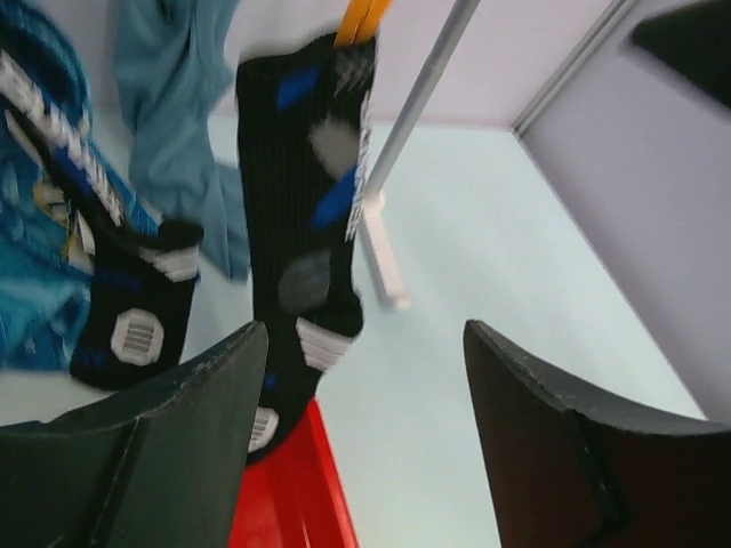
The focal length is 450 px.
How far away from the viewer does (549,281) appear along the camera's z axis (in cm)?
77.0

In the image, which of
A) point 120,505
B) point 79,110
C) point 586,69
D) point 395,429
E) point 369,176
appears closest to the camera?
point 120,505

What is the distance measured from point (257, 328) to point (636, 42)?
219 millimetres

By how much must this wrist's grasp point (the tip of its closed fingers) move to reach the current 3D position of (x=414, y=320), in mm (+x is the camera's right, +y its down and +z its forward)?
(62, 39, 456)

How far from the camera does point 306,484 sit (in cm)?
40.4

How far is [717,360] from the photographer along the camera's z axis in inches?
30.36

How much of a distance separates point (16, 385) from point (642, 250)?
38.86 inches

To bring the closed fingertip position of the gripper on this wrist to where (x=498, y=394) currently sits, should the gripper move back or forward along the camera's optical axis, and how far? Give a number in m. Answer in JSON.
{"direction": "back", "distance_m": 0.039}

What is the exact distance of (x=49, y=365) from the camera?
387 millimetres

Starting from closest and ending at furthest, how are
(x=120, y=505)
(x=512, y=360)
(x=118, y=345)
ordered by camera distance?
(x=120, y=505) < (x=512, y=360) < (x=118, y=345)

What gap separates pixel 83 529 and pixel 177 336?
0.380 m

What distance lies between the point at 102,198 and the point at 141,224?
0.210m

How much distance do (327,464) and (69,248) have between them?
0.954 feet

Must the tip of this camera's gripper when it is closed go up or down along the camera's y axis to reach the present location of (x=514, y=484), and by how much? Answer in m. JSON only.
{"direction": "down", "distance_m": 0.029}

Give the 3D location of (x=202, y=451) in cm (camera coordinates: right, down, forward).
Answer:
(-3.5, 3.6, 9.2)

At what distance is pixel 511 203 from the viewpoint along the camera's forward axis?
33.37 inches

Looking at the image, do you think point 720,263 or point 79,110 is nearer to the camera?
point 79,110

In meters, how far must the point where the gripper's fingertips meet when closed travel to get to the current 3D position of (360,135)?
0.129

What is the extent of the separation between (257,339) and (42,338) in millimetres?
350

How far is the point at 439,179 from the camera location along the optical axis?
79.5cm

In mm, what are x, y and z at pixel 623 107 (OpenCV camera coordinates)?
(495, -335, 842)

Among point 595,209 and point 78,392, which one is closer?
point 78,392

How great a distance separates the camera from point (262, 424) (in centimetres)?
37.6

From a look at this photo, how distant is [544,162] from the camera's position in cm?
101.2

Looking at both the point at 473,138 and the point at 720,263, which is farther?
the point at 473,138

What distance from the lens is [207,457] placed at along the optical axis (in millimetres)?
94

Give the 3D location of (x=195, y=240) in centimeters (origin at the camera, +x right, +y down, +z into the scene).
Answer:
(-13.7, -3.0, 34.4)
